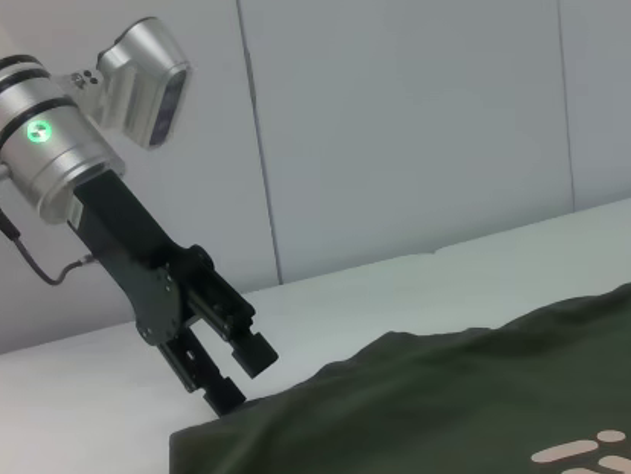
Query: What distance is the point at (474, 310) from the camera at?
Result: 28.7 in
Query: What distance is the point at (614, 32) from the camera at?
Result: 43.0 in
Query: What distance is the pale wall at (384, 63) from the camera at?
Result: 38.1 in
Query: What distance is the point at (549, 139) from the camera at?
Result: 42.1 in
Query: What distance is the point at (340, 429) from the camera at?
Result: 19.5 in
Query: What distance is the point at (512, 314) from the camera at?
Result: 27.4 in
